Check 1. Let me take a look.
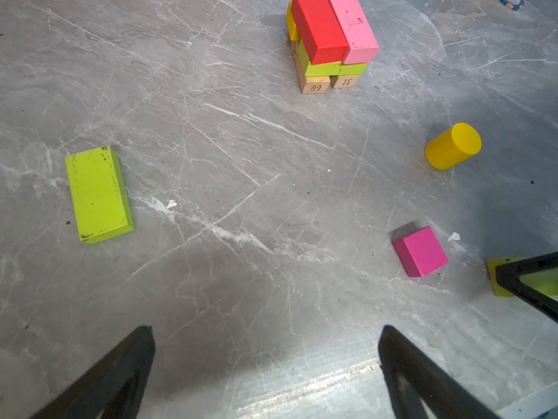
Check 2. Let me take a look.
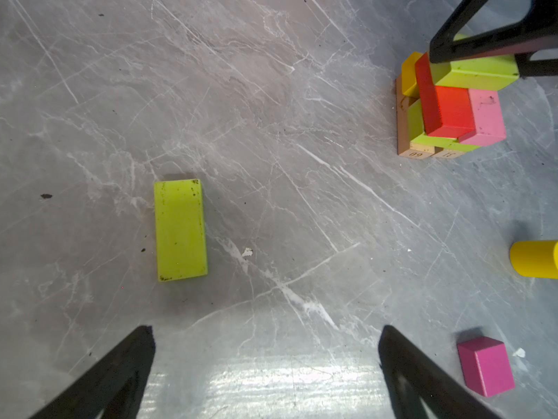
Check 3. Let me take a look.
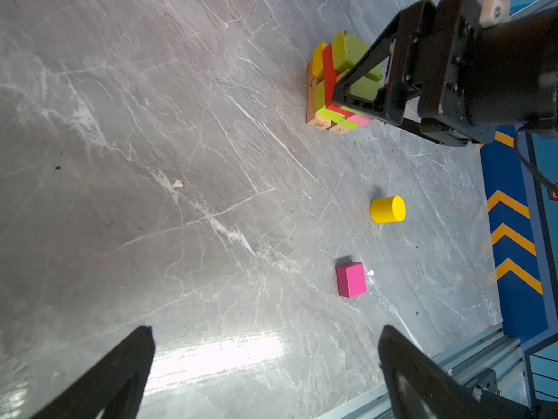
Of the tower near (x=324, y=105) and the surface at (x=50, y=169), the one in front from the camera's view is the surface at (x=50, y=169).
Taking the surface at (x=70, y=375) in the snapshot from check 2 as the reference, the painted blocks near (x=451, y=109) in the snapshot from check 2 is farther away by 44 mm.
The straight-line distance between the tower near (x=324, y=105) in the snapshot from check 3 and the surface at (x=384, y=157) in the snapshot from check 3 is 155 mm.
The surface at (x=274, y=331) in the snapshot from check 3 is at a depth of 215 mm.
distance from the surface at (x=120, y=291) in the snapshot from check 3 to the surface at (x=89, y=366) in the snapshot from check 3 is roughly 42 mm
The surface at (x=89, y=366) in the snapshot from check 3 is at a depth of 138 mm.
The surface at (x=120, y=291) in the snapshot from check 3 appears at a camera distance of 151 mm.
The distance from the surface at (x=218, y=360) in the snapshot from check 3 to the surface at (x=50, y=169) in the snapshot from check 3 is 168 mm.
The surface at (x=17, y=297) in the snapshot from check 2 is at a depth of 135 mm.
